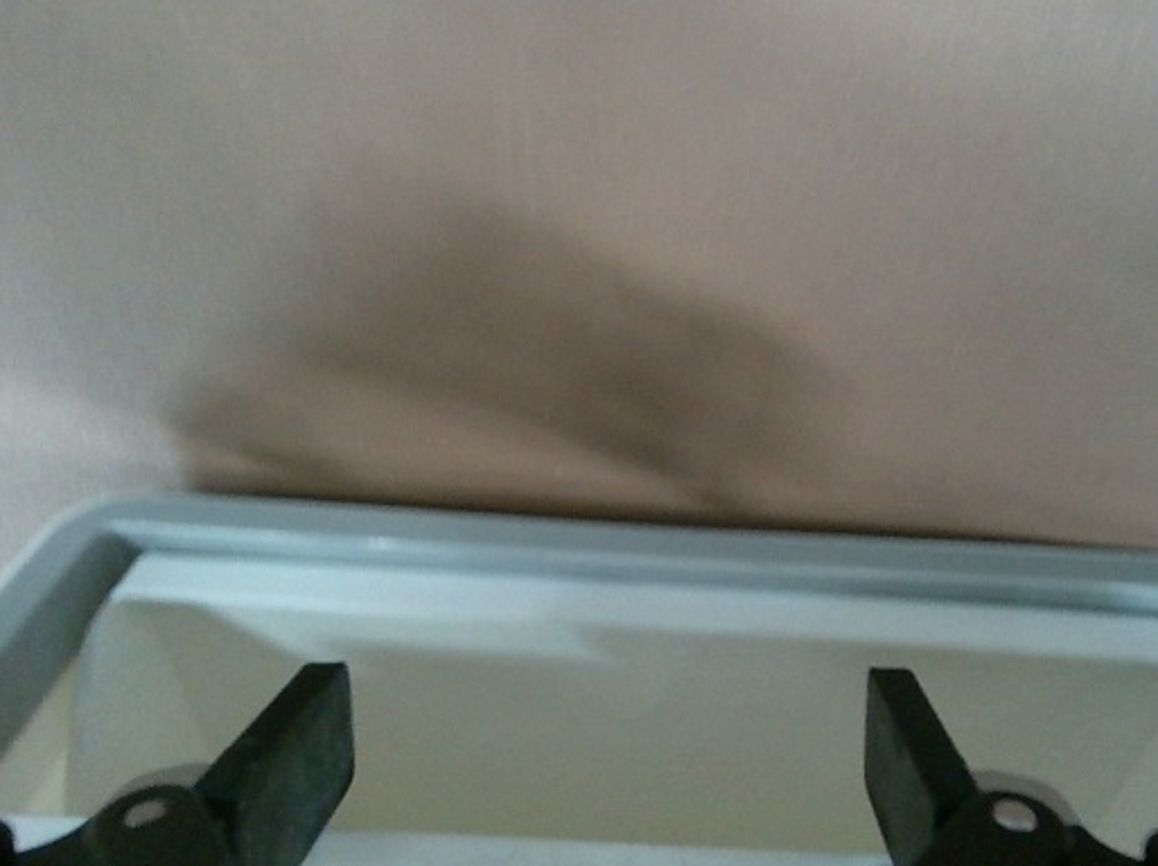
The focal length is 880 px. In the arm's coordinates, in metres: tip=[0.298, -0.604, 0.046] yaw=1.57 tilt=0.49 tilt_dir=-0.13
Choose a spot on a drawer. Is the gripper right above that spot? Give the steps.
Drawer: at (680, 582)
Where the gripper would land: (609, 716)
Offset right in the picture ~ 0.012 m
Offset up in the picture ~ -0.003 m
Picture right, in the arm's axes = (cos(yaw), sin(yaw)) = (cos(1.57), sin(1.57)) = (0.001, 1.000)
Picture up, in the arm's axes = (-sin(yaw), cos(yaw)) = (-1.000, 0.001)
Move = offset right * picture right + offset up * picture up = 0.012 * (0.001, 1.000) + (-0.003) * (-1.000, 0.001) = (0.003, 0.012) m
New position = tip + move = (0.298, -0.604) + (0.003, 0.012) = (0.301, -0.592) m
Distance to move = sqrt(0.003**2 + 0.012**2) = 0.012 m
Lined up (within 0.02 m)? 0.012 < 0.02, so yes
